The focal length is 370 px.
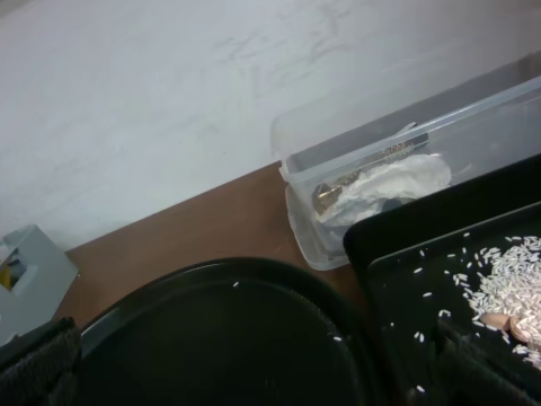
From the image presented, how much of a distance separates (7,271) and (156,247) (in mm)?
195

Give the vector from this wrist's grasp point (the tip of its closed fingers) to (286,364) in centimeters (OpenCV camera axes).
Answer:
(1.8, 9.1, 19.1)

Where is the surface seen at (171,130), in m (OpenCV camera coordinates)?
(-0.161, -0.119, 0.589)

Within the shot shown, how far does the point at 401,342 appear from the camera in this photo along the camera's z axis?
0.267 m

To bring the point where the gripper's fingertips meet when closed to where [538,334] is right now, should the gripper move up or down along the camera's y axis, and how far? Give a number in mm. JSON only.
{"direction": "down", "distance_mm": 46}

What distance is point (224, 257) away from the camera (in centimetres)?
45.0

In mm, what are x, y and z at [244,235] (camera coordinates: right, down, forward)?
(-35, 42, 475)

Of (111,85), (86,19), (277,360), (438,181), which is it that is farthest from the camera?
(111,85)

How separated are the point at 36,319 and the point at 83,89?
340 millimetres

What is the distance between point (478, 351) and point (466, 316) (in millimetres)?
216

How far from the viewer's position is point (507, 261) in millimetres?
288

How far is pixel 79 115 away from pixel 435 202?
0.526 m

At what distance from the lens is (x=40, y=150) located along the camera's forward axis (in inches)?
23.03

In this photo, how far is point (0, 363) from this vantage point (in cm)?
6.5

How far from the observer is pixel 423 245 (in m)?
0.335

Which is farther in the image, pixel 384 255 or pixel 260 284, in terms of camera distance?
pixel 260 284

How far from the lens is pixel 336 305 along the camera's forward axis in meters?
0.301

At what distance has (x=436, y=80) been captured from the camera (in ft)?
1.942

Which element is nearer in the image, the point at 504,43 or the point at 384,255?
the point at 384,255

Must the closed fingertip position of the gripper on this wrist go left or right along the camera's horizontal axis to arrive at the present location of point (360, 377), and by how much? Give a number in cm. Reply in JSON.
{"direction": "right", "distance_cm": 6.6}

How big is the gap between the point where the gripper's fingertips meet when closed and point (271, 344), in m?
0.229

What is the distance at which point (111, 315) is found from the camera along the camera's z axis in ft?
1.348

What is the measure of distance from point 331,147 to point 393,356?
0.988 ft

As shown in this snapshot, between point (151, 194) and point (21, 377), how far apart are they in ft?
1.955

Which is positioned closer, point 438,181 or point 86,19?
point 438,181

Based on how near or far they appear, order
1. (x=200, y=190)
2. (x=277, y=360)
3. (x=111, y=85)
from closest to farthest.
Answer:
(x=277, y=360) < (x=111, y=85) < (x=200, y=190)

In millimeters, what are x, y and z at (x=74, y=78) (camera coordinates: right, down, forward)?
(-297, -189, 537)
